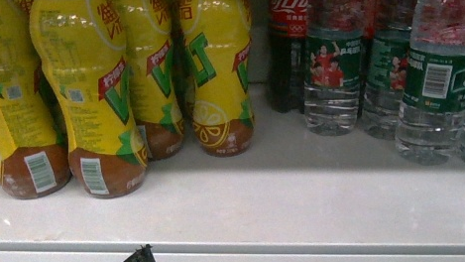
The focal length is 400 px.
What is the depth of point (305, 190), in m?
0.38
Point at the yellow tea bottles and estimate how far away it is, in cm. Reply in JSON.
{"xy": [93, 76], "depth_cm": 30.3}
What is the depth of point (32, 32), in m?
0.29
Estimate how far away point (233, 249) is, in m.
0.32
